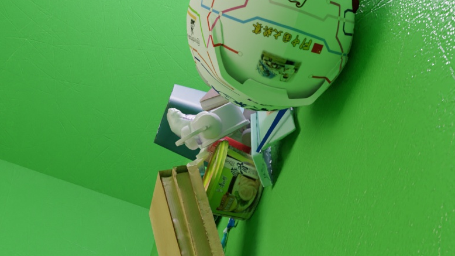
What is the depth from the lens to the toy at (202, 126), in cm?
121.5
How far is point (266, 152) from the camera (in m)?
0.92
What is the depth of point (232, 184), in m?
0.95
